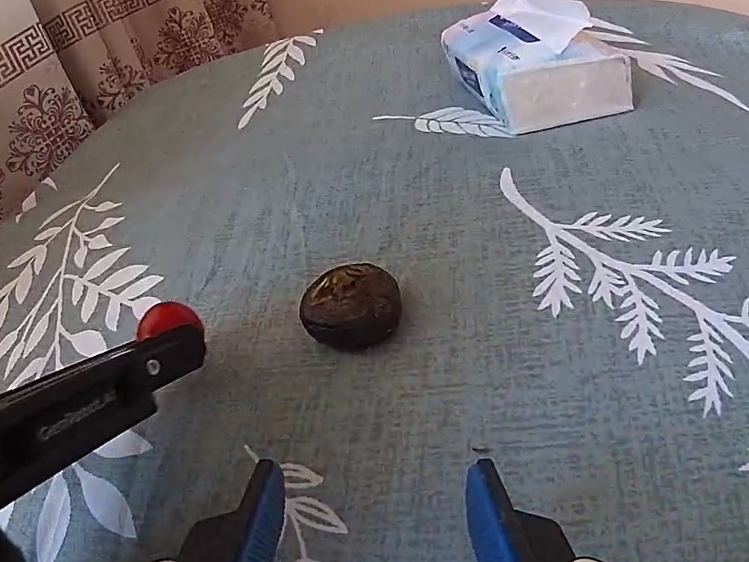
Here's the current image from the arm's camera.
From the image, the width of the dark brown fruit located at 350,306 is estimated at 41mm.
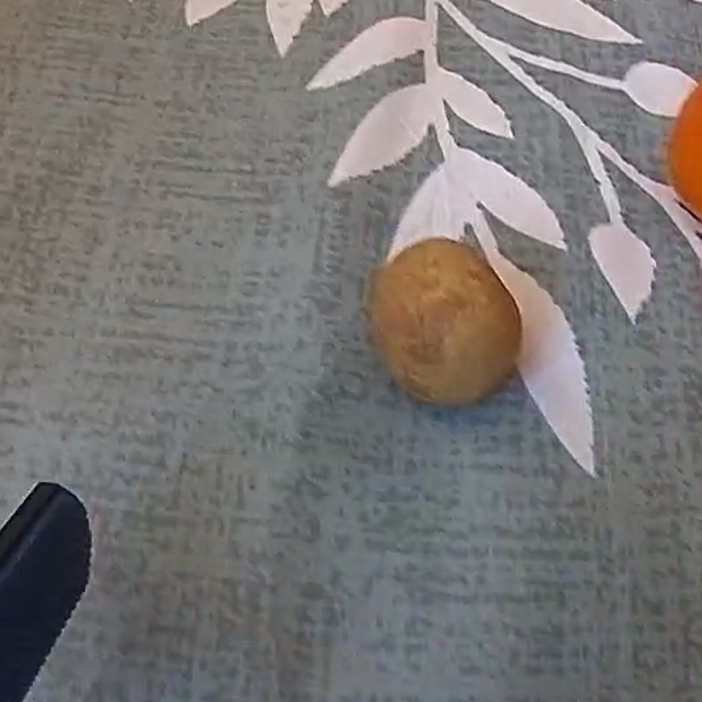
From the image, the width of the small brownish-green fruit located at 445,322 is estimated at 24mm.
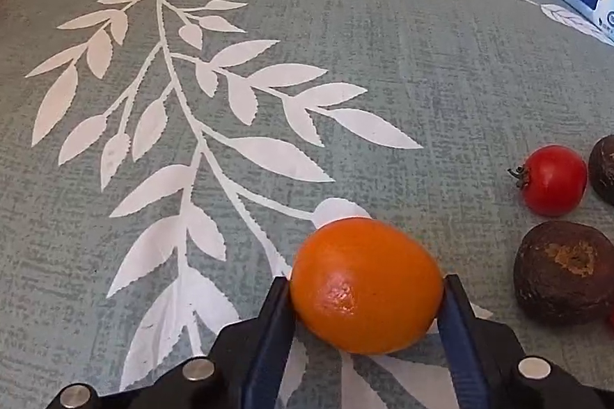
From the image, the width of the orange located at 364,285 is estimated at 39mm.
